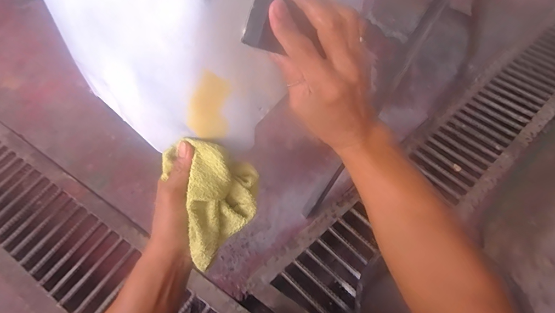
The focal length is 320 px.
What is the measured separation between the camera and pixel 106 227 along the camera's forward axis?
1.022m

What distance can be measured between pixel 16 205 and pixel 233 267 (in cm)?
78.7

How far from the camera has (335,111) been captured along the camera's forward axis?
296 millimetres

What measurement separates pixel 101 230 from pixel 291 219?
0.596m

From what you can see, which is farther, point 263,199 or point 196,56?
point 263,199

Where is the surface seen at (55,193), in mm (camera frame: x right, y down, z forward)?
(-764, 127, 1119)

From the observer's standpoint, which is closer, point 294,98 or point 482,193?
point 294,98

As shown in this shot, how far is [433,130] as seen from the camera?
4.039 ft

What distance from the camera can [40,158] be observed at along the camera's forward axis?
3.935 ft

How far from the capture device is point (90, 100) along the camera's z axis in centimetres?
130.3

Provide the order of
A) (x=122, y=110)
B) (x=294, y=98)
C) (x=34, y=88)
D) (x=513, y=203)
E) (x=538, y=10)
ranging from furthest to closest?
1. (x=538, y=10)
2. (x=34, y=88)
3. (x=513, y=203)
4. (x=122, y=110)
5. (x=294, y=98)

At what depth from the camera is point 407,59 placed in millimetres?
810

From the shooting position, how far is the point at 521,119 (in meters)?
1.243

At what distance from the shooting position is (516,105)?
130.5 cm

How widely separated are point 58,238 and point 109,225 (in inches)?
5.88

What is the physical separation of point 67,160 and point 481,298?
4.365 ft

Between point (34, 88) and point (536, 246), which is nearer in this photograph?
point (536, 246)

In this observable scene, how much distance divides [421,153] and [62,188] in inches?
49.99

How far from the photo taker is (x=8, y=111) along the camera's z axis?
1340 millimetres

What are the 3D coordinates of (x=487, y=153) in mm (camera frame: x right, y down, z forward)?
(746, -11, 1156)

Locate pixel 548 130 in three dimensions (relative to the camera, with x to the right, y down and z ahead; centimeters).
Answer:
(102.4, -9.6, 122.7)

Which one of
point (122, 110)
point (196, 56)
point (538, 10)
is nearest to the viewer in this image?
point (196, 56)

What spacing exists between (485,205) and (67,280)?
4.272 feet
